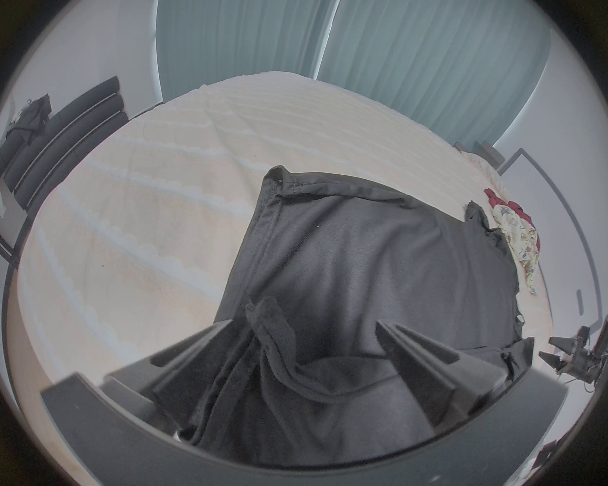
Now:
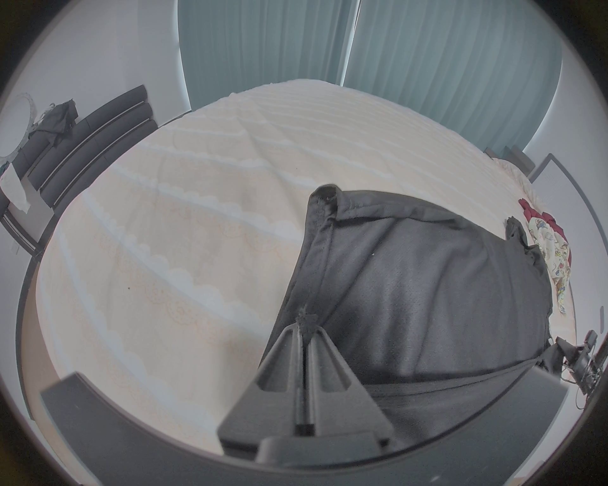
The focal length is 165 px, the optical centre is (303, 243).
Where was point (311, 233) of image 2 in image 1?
[260, 209]
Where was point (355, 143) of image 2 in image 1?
[314, 133]
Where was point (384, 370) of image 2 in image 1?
[324, 324]
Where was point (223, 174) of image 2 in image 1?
[188, 162]
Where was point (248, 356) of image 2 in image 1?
[204, 313]
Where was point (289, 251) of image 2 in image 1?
[241, 224]
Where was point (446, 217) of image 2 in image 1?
[394, 196]
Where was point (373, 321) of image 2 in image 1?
[314, 282]
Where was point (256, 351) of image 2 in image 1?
[210, 309]
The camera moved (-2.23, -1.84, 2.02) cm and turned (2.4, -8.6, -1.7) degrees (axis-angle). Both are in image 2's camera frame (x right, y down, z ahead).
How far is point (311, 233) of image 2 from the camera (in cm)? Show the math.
Match in image 1: (260, 209)
Lens distortion: small
Corrected for the turn = (260, 209) rotated by (-2.4, 8.6, 1.7) degrees = (287, 216)
Shift in x = 287 - 311 = -24 px
Pixels from centre = 287 - 303 = -16 px
Depth = (focal length * move right - pixels from centre * move ahead) / shift = (165 * (-2.23) - (-16) * 2.02) / (-24) = (-367.95 - (-32.32)) / (-24) = -335.63 / (-24) = 14.0 cm
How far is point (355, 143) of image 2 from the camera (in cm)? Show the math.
Match in image 1: (314, 133)
Lens distortion: too large to triangulate
Depth by eye ~ 25.8 cm
